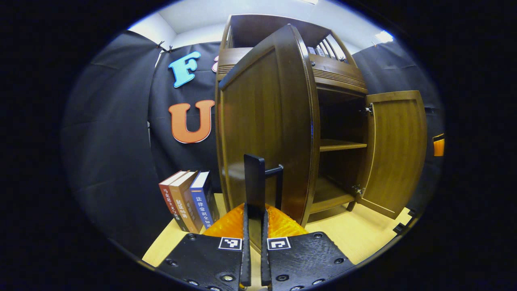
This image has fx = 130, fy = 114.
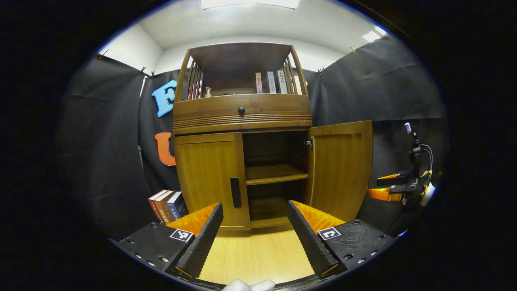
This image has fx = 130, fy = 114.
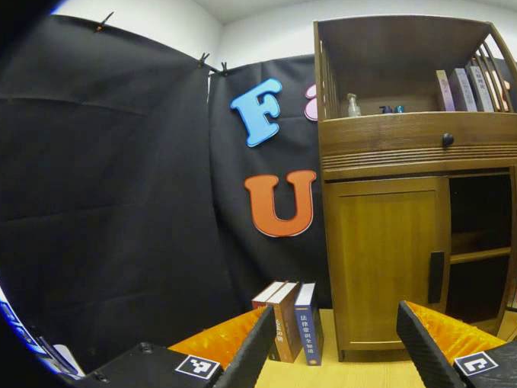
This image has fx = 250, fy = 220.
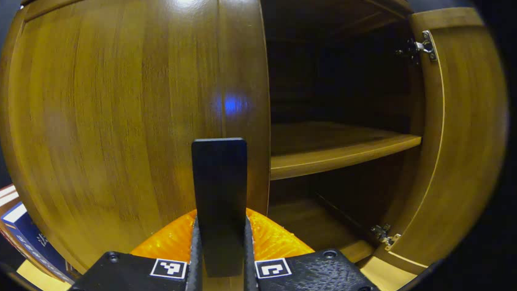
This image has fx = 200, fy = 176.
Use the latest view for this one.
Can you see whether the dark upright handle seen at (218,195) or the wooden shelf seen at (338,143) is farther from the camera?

The wooden shelf, I'd say.

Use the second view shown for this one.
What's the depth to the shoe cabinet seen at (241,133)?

I'd say 443 millimetres.

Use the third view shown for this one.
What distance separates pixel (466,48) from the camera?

About 447 millimetres.

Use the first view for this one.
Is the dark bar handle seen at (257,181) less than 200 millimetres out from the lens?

Yes.

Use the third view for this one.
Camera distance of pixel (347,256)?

I'd estimate 466 millimetres.

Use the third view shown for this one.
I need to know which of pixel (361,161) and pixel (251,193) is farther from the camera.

The more distant is pixel (251,193).

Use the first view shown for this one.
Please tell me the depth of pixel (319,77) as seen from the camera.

Pixel (319,77) sits about 298 millimetres away.

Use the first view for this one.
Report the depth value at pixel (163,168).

696 millimetres, roughly.

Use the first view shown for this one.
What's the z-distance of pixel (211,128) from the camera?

It's about 734 millimetres away.

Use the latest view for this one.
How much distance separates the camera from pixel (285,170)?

The depth is 152 millimetres.

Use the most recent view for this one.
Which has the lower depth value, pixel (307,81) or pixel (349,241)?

Pixel (349,241) is in front.

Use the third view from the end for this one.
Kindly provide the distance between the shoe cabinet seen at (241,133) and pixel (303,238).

Best guess: 399 millimetres.

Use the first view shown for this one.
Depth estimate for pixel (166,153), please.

694 millimetres from the camera.

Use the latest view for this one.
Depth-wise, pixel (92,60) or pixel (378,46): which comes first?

Pixel (92,60) is the nearer one.

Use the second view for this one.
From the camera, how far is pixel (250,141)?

The camera is 788 millimetres from pixel (250,141).

